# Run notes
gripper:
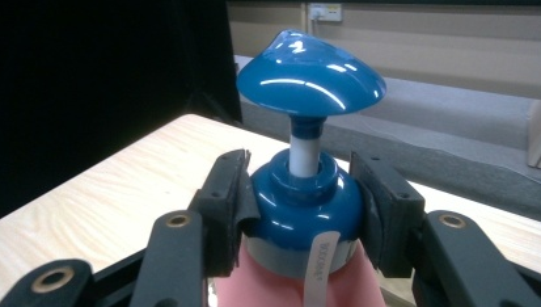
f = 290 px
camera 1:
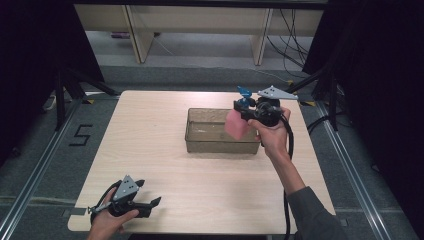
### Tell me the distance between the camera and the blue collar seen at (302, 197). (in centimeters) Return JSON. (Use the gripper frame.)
{"value_cm": 7.5}

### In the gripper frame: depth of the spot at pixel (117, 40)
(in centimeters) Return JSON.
{"value_cm": 105.6}

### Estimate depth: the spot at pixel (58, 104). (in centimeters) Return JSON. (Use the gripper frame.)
{"value_cm": 93.6}

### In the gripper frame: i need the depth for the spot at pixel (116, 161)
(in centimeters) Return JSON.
{"value_cm": 53.3}

